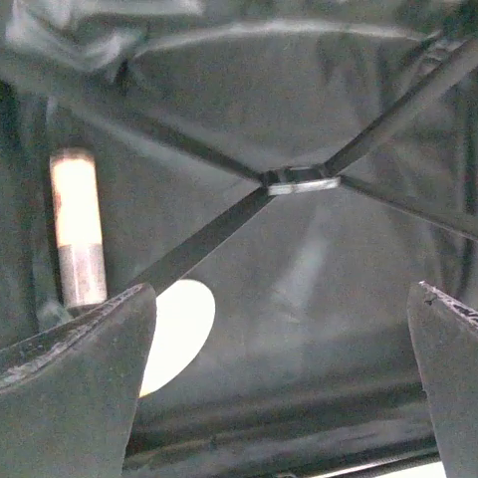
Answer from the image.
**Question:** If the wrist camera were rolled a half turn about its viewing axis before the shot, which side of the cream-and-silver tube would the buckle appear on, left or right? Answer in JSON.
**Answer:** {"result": "left"}

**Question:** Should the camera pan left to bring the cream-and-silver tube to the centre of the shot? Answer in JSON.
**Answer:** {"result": "yes"}

